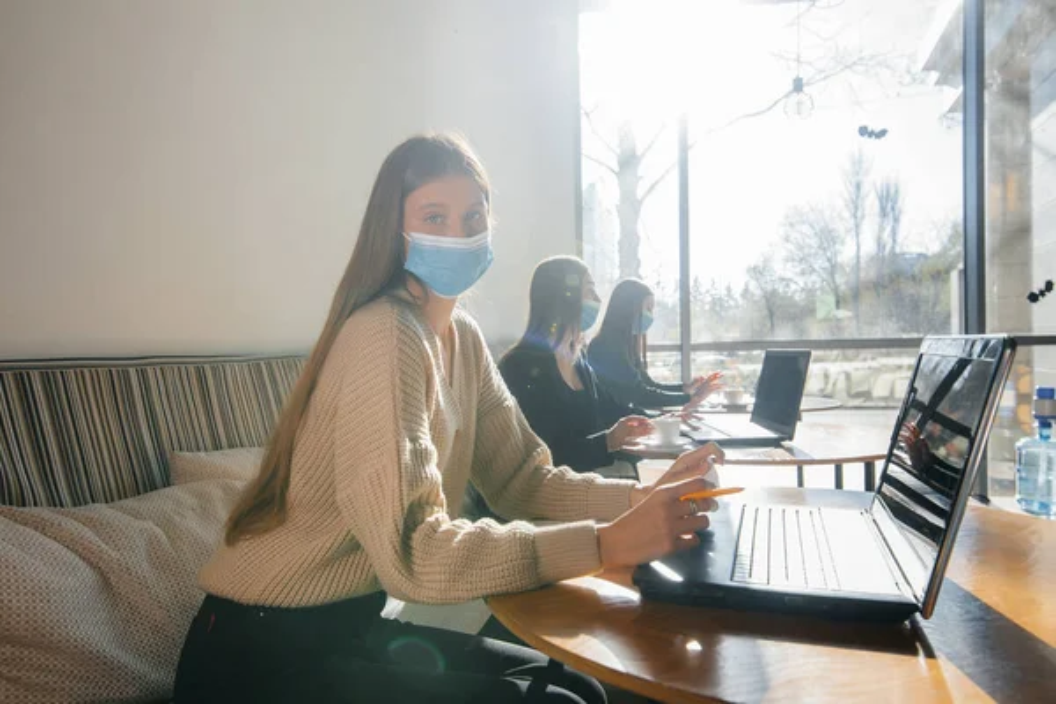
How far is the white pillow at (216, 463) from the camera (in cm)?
143.0
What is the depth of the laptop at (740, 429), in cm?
200.8
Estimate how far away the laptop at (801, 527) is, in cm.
74.5
